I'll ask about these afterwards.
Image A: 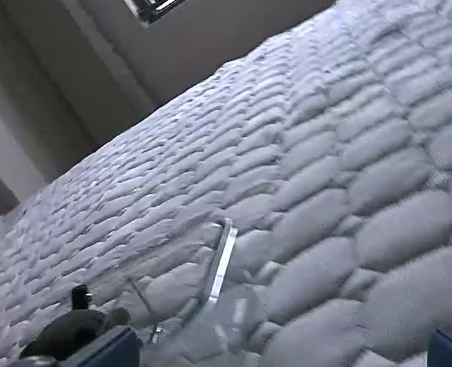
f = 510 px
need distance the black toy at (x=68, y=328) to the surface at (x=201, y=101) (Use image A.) 87.0 centimeters
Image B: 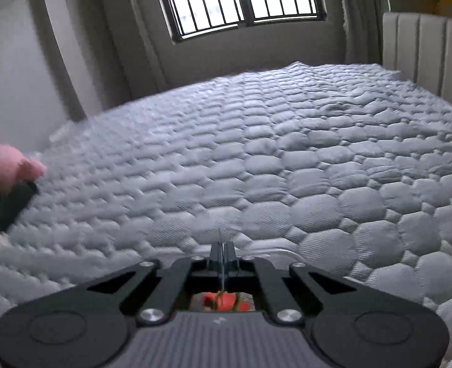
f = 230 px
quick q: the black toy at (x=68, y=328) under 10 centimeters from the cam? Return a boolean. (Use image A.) False
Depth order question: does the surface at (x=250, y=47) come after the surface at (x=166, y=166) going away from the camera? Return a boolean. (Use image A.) True
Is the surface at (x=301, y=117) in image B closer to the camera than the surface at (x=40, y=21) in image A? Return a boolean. True
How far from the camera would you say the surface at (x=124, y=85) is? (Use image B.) 186.2 centimeters
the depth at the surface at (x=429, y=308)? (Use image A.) 23.6 centimeters
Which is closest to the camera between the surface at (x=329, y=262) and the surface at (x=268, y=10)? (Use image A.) The surface at (x=329, y=262)
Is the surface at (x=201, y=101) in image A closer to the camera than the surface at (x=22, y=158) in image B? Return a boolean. False
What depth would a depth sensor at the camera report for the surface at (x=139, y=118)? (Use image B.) 88.9 centimeters
